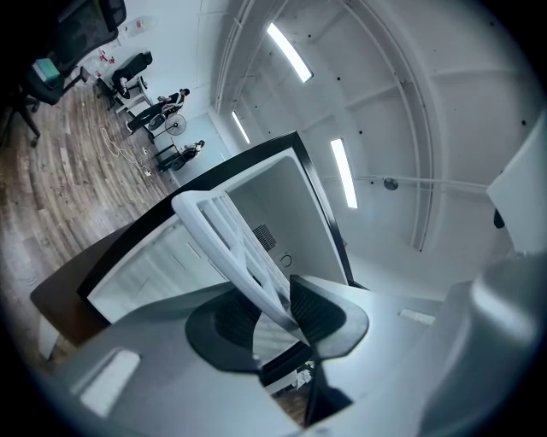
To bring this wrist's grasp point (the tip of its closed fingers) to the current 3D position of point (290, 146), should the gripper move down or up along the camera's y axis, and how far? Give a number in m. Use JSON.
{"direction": "up", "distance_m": 0.156}

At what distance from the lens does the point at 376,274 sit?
100.01 inches

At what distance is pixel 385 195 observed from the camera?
2013 millimetres

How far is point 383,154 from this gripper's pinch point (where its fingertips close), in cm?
267.3

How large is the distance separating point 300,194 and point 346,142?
9.136 feet

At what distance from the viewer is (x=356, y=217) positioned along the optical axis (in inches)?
111.34

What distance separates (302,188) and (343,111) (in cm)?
280.3

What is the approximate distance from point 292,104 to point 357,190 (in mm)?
2622

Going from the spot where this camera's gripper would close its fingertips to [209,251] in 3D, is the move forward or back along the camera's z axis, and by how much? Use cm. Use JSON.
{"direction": "back", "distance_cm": 5.0}

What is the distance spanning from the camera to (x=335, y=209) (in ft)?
10.87

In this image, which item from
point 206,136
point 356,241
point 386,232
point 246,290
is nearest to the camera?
point 246,290

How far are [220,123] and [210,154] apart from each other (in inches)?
48.69

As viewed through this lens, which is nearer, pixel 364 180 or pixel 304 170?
pixel 304 170

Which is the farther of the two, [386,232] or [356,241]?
[356,241]

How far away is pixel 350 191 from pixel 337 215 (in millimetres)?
946

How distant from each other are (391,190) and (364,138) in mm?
1063

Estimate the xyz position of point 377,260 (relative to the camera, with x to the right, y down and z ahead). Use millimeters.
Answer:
(2586, 1157, 2681)

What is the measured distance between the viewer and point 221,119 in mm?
3825

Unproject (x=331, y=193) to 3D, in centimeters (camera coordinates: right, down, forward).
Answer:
(144.9, -57.4, 317.6)

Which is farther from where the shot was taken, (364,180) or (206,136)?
(206,136)

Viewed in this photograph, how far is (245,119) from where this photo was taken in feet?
14.46

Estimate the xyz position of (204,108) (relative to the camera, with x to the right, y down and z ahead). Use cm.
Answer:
(-246.1, -372.5, 340.1)

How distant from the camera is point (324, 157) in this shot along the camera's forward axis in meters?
2.81

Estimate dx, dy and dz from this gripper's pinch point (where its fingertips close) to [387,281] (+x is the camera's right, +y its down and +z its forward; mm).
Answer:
(2567, 1465, 2107)

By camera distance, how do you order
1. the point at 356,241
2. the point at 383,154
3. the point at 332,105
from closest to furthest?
the point at 383,154
the point at 332,105
the point at 356,241

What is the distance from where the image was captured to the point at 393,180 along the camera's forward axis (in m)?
1.72

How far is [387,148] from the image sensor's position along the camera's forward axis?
1602 mm
